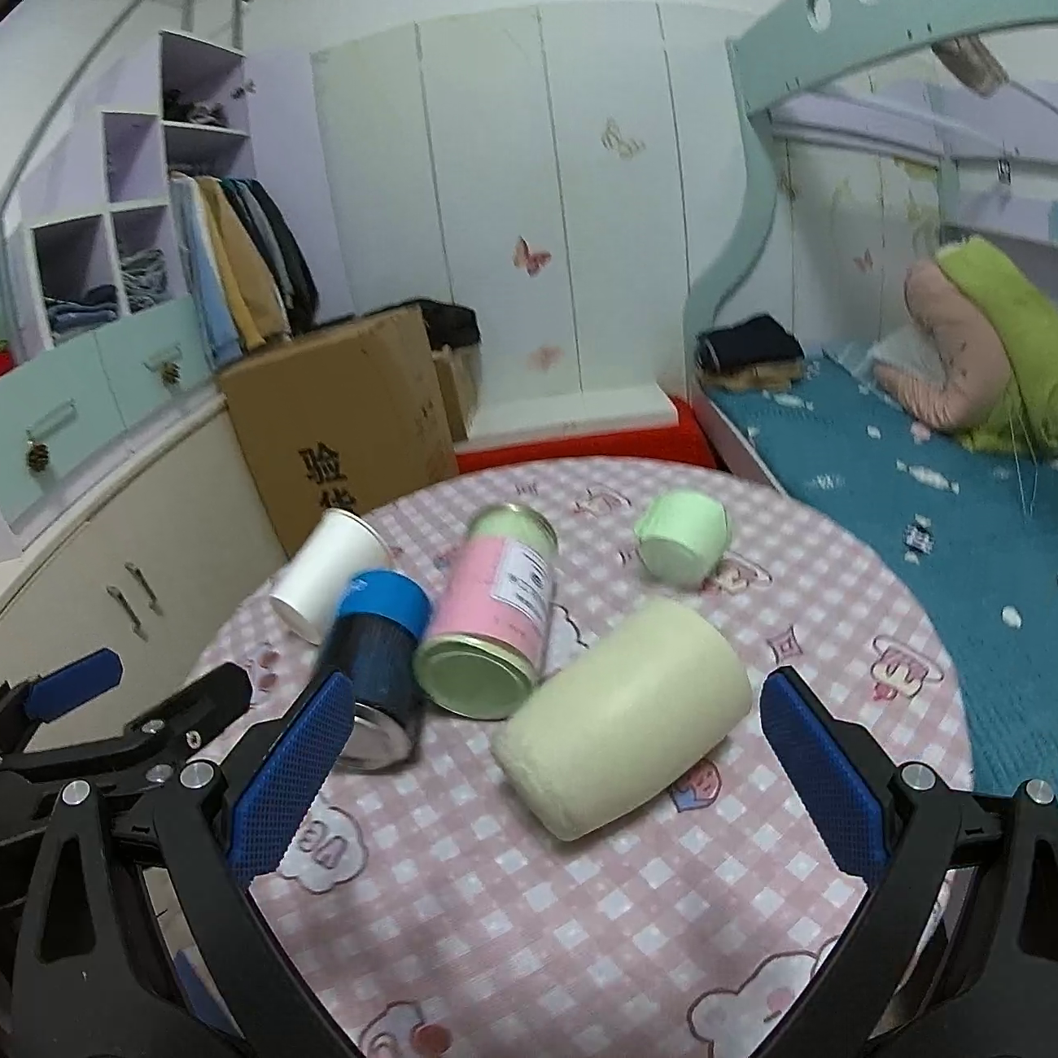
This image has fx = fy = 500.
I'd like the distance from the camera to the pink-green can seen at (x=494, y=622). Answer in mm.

253

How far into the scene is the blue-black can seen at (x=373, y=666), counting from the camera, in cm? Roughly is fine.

24

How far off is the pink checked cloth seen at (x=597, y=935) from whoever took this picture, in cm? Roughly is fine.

16

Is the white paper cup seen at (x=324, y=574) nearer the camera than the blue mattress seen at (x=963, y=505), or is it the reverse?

white paper cup

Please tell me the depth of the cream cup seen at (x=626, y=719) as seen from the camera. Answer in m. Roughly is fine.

0.19

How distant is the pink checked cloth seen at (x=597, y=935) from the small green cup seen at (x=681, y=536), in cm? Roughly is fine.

24

